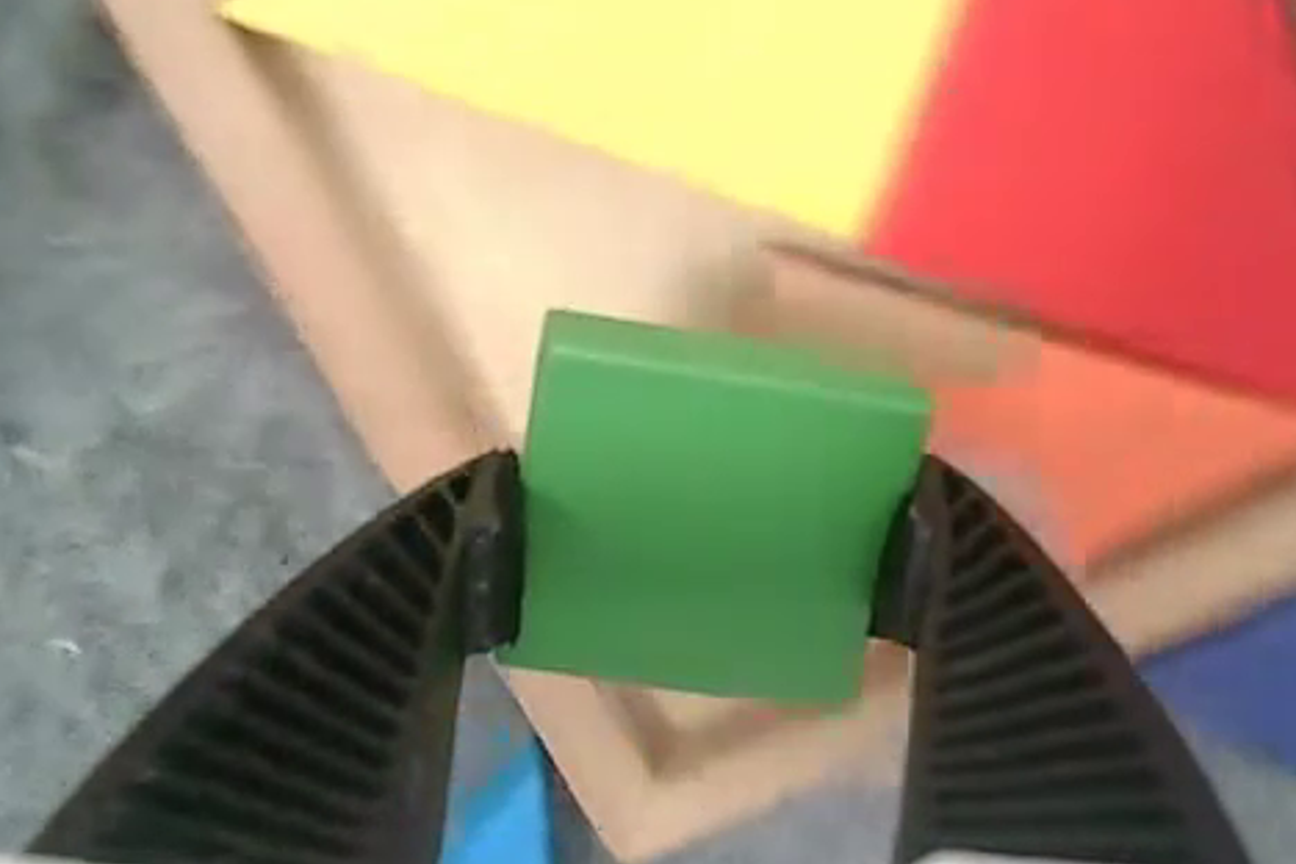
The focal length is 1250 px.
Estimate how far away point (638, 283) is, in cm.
14.2
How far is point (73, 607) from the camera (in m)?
0.150
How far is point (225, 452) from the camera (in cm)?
14.7
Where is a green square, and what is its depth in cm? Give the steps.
Position in the image: (715, 510)
Edges: (522, 486), (883, 544)
Size in the image = sqrt((883 - 522)^2 + (544 - 486)^2) = 366 px
Real size ≈ 3.6 cm
Depth = focal length * real size / size in the image = 1250 * 3.6 / 366 = 12.3 cm
